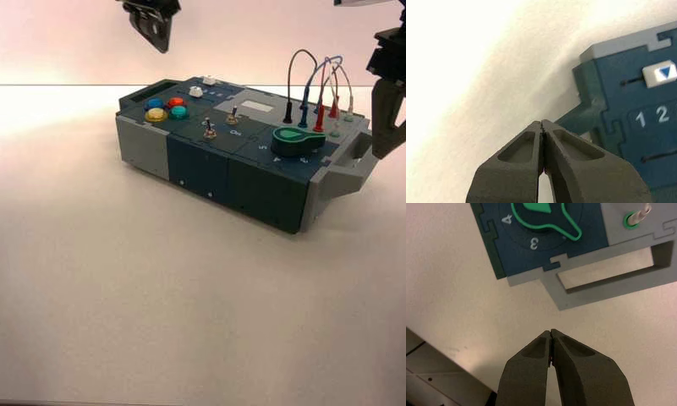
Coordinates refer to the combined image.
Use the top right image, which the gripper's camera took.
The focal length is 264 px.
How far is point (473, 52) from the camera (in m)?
0.293
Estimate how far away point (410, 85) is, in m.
0.301
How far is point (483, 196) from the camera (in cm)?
7.0
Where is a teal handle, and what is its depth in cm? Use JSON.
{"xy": [579, 114], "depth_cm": 20.1}
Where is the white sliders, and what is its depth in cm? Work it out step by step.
Position in the image: (661, 74)
Edge pixels: (657, 63), (663, 84)
Apparent size = sqrt((663 - 657)**2 + (84 - 63)**2) = 22 px
Real size ~ 1.5 cm
Distance = focal length * real size / apparent size = 264 * 1.5 / 22 = 18.0 cm
